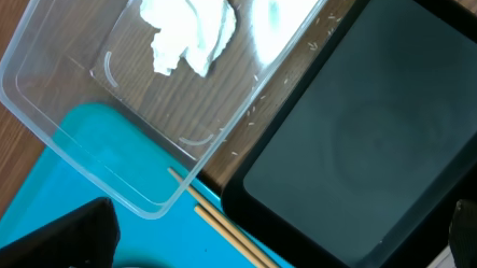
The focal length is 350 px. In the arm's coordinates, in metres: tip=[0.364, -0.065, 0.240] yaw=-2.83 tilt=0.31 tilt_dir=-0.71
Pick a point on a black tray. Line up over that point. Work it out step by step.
Black tray: at (393, 124)
Going straight down, the gripper lands at: (325, 85)
Offset right in the picture: about 0.065 m
Offset up in the picture: about -0.034 m
Picture right, in the arm's axes = (cos(yaw), sin(yaw)) = (cos(-2.83), sin(-2.83)) = (-0.952, -0.307)
Picture up, in the arm's axes = (-sin(yaw), cos(yaw)) = (0.307, -0.952)
Move = offset right * picture right + offset up * picture up = 0.065 * (-0.952, -0.307) + (-0.034) * (0.307, -0.952) = (-0.072, 0.012) m
Goal = tip + move = (0.364, -0.065) + (-0.072, 0.012) = (0.292, -0.053) m
Length of the move = sqrt((-0.072)^2 + 0.012^2) = 0.073 m
Lined up to begin with (within 0.02 m)? 0.073 >= 0.02, so no
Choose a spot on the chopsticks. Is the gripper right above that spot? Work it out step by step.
Chopsticks: at (227, 222)
Going straight down, the gripper lands at: (325, 85)
Offset right in the picture: about -0.101 m
Offset up in the picture: about -0.153 m
Picture right, in the arm's axes = (cos(yaw), sin(yaw)) = (cos(-2.83), sin(-2.83)) = (-0.952, -0.307)
Picture up, in the arm's axes = (-sin(yaw), cos(yaw)) = (0.307, -0.952)
Move = offset right * picture right + offset up * picture up = -0.101 * (-0.952, -0.307) + (-0.153) * (0.307, -0.952) = (0.049, 0.177) m
Goal = tip + move = (0.364, -0.065) + (0.049, 0.177) = (0.413, 0.112) m
Length of the move = sqrt(0.049^2 + 0.177^2) = 0.184 m
Lined up (within 0.02 m)? 0.184 >= 0.02, so no
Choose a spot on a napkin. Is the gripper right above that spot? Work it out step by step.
Napkin: at (194, 0)
Going straight down, the gripper lands at: (325, 85)
Offset right in the picture: about -0.123 m
Offset up in the picture: about 0.078 m
Picture right, in the arm's axes = (cos(yaw), sin(yaw)) = (cos(-2.83), sin(-2.83)) = (-0.952, -0.307)
Picture up, in the arm's axes = (-sin(yaw), cos(yaw)) = (0.307, -0.952)
Move = offset right * picture right + offset up * picture up = -0.123 * (-0.952, -0.307) + 0.078 * (0.307, -0.952) = (0.141, -0.036) m
Goal = tip + move = (0.364, -0.065) + (0.141, -0.036) = (0.505, -0.101) m
Length of the move = sqrt(0.141^2 + (-0.036)^2) = 0.146 m
Lined up (within 0.02 m)? 0.146 >= 0.02, so no
